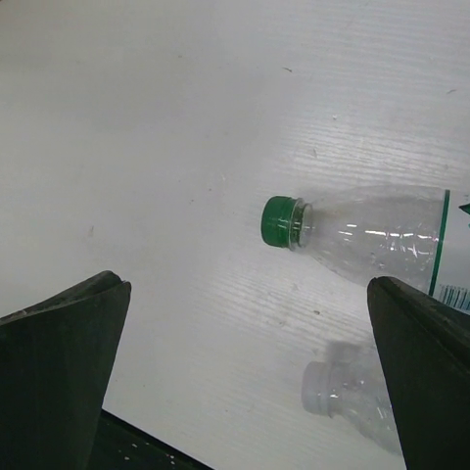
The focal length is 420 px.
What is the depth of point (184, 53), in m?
0.33
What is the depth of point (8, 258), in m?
0.40
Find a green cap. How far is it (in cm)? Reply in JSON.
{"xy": [281, 219], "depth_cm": 25.3}
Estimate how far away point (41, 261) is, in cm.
38.4
